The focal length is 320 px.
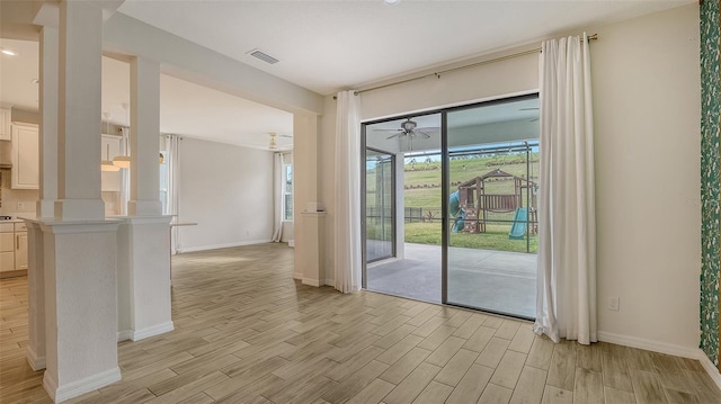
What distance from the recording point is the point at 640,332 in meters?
2.61

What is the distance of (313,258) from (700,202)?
4029 millimetres

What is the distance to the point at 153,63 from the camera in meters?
2.85

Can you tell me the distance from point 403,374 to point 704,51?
3225mm

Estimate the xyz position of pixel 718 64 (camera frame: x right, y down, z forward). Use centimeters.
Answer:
(237, -91, 210)

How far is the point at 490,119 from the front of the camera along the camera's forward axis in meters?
3.62

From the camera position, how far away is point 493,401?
6.24 ft

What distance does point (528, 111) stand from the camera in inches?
133

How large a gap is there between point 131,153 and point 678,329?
4726 millimetres

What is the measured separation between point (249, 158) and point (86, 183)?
715 cm

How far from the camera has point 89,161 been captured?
205 cm

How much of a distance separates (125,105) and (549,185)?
611 cm

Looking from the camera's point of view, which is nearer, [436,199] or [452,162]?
[452,162]

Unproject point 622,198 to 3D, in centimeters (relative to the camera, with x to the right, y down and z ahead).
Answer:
(222, -3, 268)

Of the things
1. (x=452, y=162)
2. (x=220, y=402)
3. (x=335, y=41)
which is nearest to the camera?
(x=220, y=402)

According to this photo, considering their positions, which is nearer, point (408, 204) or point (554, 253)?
point (554, 253)

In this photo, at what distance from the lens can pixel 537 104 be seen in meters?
3.27

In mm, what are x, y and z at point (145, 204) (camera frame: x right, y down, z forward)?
(-1899, 20, 2799)

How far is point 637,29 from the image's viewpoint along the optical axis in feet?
8.64

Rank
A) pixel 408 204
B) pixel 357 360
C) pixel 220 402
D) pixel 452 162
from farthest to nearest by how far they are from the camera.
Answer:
1. pixel 408 204
2. pixel 452 162
3. pixel 357 360
4. pixel 220 402

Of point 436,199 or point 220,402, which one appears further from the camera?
point 436,199

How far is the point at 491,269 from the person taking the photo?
13.4 feet

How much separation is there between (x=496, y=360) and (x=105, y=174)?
24.4 ft
